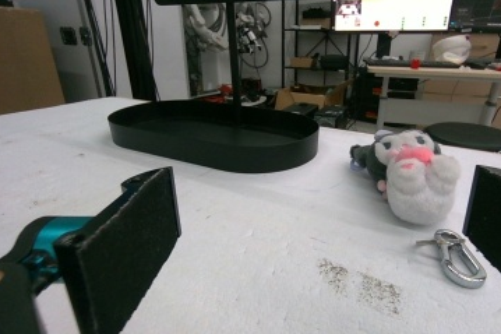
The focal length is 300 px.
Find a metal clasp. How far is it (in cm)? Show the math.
Location: (450, 242)
Edge pixels: (434, 235), (480, 285)
Span in pixels = √((480 - 434)² + (285 - 235)²) = 68 px
Actual span ≈ 4.2 cm
Depth = focal length · actual span / span in pixels = 300 · 4.2 / 68 = 18.5 cm
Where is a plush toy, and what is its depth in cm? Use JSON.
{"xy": [415, 173], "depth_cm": 21.0}
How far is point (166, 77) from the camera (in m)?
2.366
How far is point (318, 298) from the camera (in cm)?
16.7
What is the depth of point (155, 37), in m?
2.207
